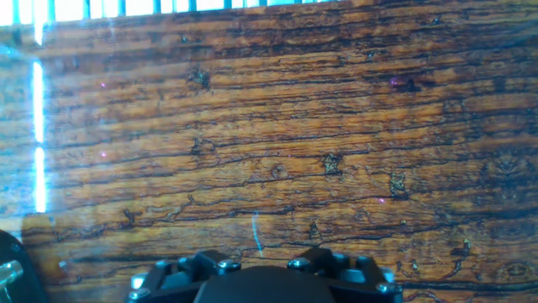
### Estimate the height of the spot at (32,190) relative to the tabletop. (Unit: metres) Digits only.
0.000

